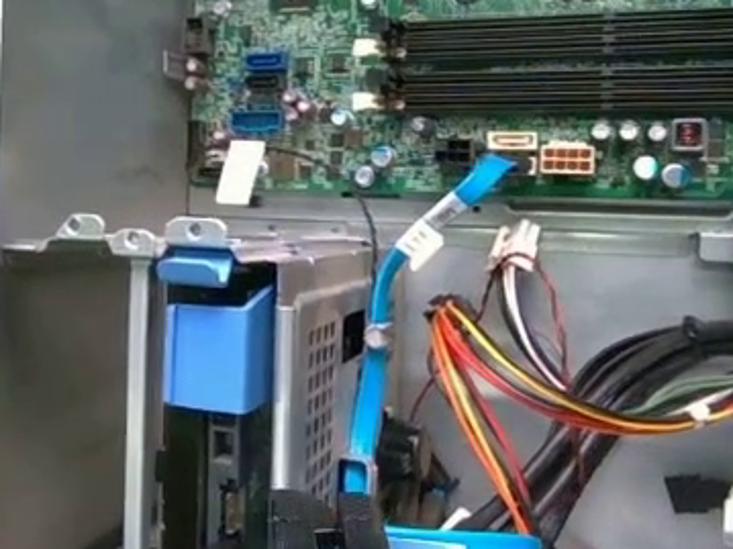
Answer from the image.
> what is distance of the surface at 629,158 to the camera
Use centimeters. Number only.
30.3
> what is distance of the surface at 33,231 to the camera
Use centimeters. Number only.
25.9
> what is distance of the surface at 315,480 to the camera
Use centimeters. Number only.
23.5
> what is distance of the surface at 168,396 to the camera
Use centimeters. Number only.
20.1
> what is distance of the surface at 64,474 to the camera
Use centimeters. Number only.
27.5
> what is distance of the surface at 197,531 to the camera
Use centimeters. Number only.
20.7
